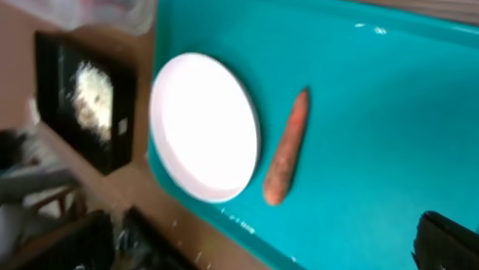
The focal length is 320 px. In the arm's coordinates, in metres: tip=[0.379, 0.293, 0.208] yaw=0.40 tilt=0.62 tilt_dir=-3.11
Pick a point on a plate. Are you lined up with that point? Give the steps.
Plate: pixel (203, 127)
Going straight down, the gripper lands at: (404, 107)
Error right in the picture ≈ -0.235 m
Error up in the picture ≈ -0.055 m
Picture right, in the arm's axes = (cos(yaw), sin(yaw)) = (cos(0.40), sin(0.40)) = (0.921, 0.389)
Picture up, in the arm's axes = (-sin(yaw), cos(yaw)) = (-0.389, 0.921)
Move = error right × picture right + error up × picture up = -0.235 × (0.921, 0.389) + (-0.055) × (-0.389, 0.921) = (-0.195, -0.142) m
Target = tip + move = (0.379, 0.293) + (-0.195, -0.142) = (0.184, 0.151) m
Length of the move = √((-0.195)² + (-0.142)²) = 0.241 m
Lined up (within 0.02 m)? 0.241 ≥ 0.02, so no
